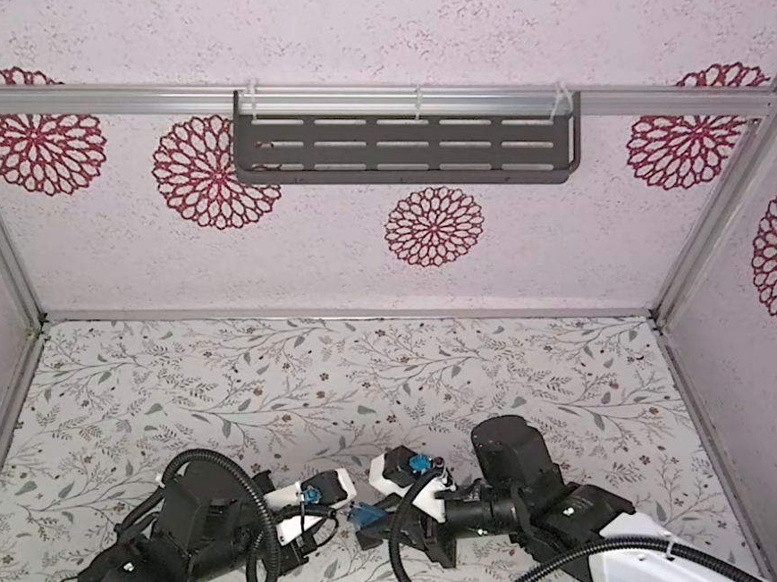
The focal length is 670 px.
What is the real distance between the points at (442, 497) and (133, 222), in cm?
72.7
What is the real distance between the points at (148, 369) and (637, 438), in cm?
81.9
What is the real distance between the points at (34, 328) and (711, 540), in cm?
119.7
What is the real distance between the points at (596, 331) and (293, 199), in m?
0.603
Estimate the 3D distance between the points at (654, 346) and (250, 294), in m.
0.744
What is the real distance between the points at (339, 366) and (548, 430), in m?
0.364
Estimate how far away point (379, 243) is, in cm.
117.2
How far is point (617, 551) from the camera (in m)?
0.557
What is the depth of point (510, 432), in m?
0.638
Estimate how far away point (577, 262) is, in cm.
120.5
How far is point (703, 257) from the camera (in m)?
1.155
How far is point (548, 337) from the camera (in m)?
1.213
